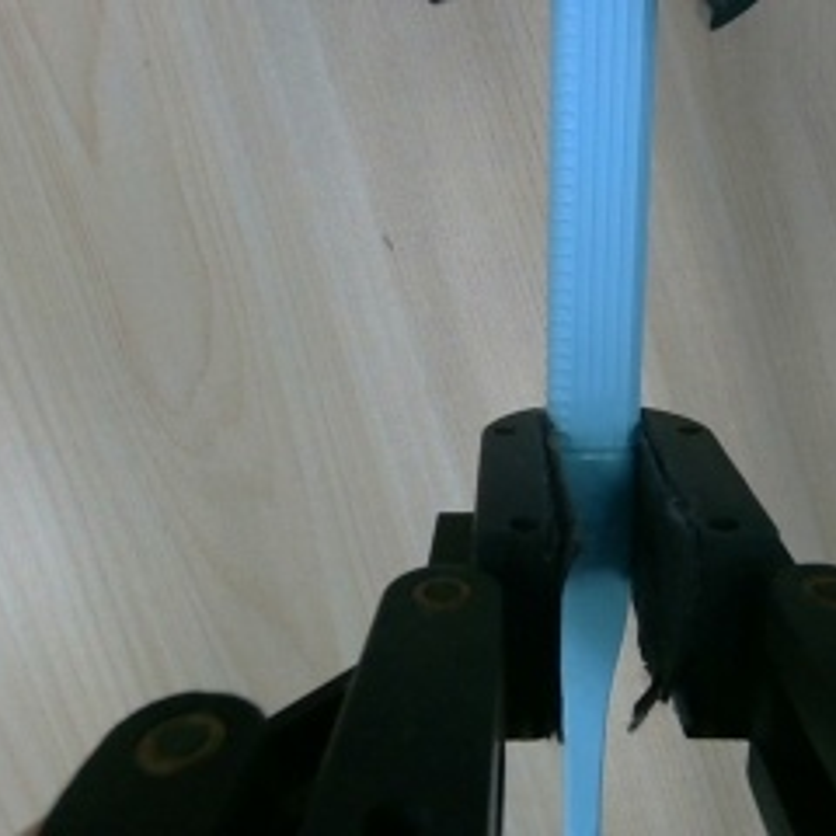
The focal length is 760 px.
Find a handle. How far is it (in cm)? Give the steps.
Location: (597, 262)
Edge pixels: (549, 417), (639, 418)
Span in pixels = sqrt((639 - 549)**2 + (418 - 417)**2) = 90 px
True span ~ 1.0 cm
Distance from the camera = focal length * true span / span in pixels = 760 * 1.0 / 90 = 8.4 cm
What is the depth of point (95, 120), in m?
0.196
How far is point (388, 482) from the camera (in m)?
0.196
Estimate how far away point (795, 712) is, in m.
0.065
